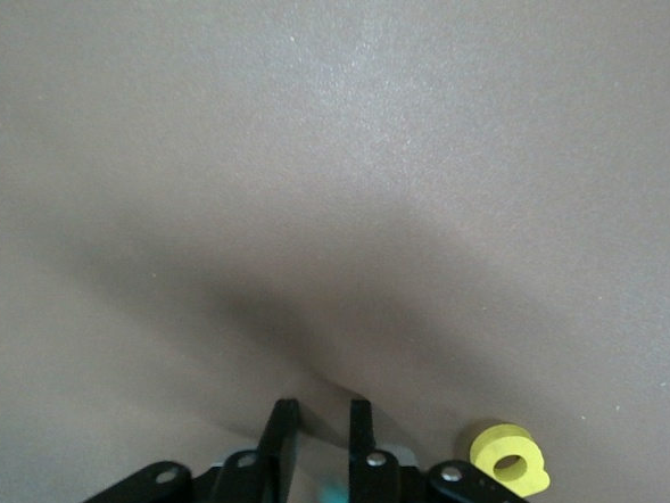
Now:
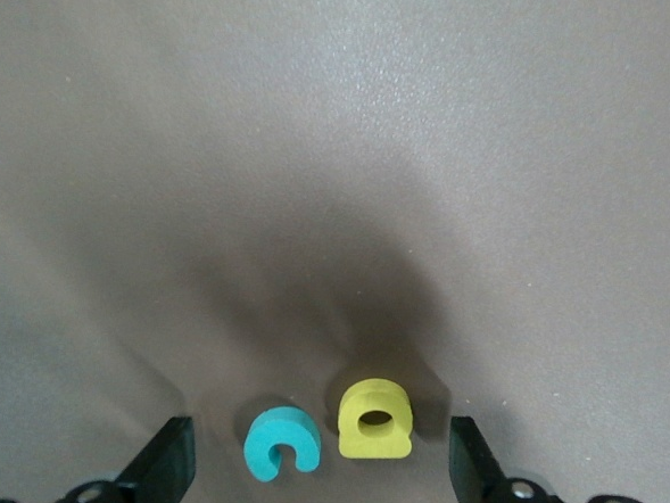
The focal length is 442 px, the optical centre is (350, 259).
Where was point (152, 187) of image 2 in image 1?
[248, 334]
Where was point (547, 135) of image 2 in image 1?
[566, 167]
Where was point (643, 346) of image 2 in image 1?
out of view
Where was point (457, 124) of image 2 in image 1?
[485, 188]
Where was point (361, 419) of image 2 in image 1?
[495, 467]
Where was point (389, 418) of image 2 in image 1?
[519, 458]
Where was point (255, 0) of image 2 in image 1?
[281, 155]
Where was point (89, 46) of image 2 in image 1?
[161, 242]
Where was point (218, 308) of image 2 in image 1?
[337, 415]
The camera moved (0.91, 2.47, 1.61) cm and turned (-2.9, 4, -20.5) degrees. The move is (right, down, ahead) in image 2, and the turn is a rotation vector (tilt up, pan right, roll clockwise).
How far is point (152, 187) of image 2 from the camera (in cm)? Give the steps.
Same point in image 1: (248, 334)
Lens distortion: small
Without the rotation = (248, 334) rotated by (2.9, -4, 20.5) degrees = (200, 266)
Disparity in y = 266 - 187 = 79 px
Pixels from centre = 266 - 259 = 7 px
Depth = (focal length * move down - pixels from centre * move ahead) / disparity = (442 * 2.47 - 7 * 1.61) / 79 = (1091.74 - 11.27) / 79 = 1080.47 / 79 = 13.7 cm
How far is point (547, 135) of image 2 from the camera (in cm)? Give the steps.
Same point in image 1: (566, 167)
Lens distortion: small
Without the rotation = (566, 167) rotated by (2.9, -4, 20.5) degrees = (553, 222)
Disparity in y = 222 - 135 = 87 px
Pixels from centre = 222 - 259 = -37 px
Depth = (focal length * move down - pixels from centre * move ahead) / disparity = (442 * 2.47 - (-37) * 1.61) / 87 = (1091.74 - (-59.57)) / 87 = 1151.31 / 87 = 13.2 cm
